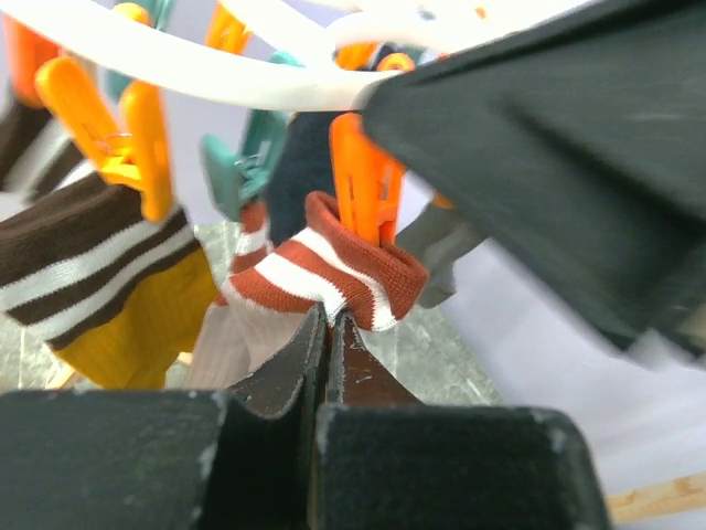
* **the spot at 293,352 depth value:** 0.102 metres.
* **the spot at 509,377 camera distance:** 0.690 metres.
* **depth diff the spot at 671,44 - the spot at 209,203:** -0.586 metres.
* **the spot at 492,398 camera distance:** 0.667 metres.
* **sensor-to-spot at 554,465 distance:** 0.031 metres.
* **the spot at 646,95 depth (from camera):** 0.073 metres.
